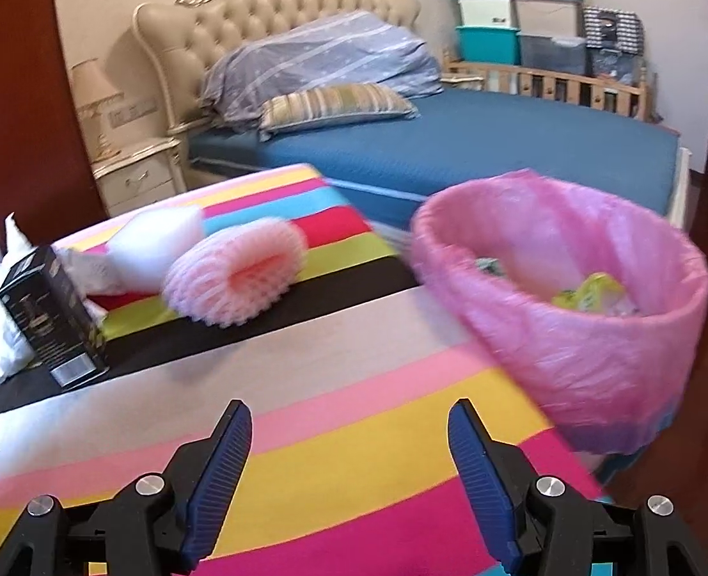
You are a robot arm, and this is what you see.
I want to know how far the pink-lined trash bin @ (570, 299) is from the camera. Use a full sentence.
Looking through the camera, the pink-lined trash bin @ (570, 299) is about 307 mm away.
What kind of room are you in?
You are in a bedroom.
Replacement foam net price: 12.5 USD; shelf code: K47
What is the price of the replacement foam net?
12.5 USD
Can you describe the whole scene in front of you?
Your gripper is over a surface covered with a colorful striped cloth, which holds a dark box, a pink foam net and some white, crumpled material. To the right is a bin lined with a pink plastic bag. Behind them is a bed with a blue mattress and a tufted headboard, with a nightstand and lamp beside it.
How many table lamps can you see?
One lamp.
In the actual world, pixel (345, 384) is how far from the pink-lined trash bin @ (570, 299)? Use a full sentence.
The estimated distance from the pink-lined trash bin @ (570, 299) to pixel (345, 384) is 226 mm.
